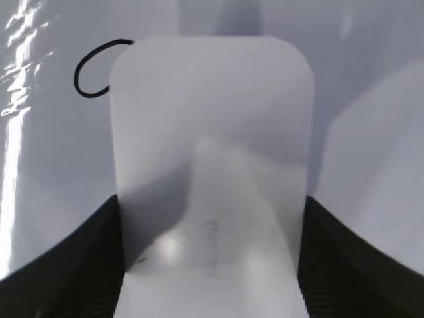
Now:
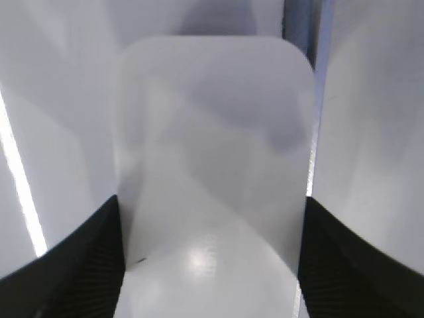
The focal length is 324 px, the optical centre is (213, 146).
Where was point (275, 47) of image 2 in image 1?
moved
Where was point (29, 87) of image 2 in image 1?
[396, 97]
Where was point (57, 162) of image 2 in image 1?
[367, 166]
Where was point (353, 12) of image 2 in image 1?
out of view
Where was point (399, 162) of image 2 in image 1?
out of view
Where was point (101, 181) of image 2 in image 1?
[392, 195]
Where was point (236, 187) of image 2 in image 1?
out of view
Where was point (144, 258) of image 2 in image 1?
moved
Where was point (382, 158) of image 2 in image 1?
out of view
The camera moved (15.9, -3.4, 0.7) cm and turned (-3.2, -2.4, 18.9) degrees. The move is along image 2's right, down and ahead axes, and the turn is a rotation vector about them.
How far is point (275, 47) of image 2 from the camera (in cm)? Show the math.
Same point in image 1: it moved, so can't triangulate
Depth by eye ~ 9.7 cm
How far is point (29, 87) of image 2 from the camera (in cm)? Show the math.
Same point in image 1: (396, 97)
Lens distortion: small
Without the rotation = (396, 97) rotated by (3.2, 2.4, -18.9) degrees = (387, 16)
Shift in x = 387 - 29 = 358 px
Pixels from centre = 387 - 213 = 174 px
Depth = (focal length * move right - pixels from centre * move ahead) / shift = (324 * 15.9 - 174 * 0.7) / 358 = (5151.6 - 121.8) / 358 = 5029.8 / 358 = 14.0 cm
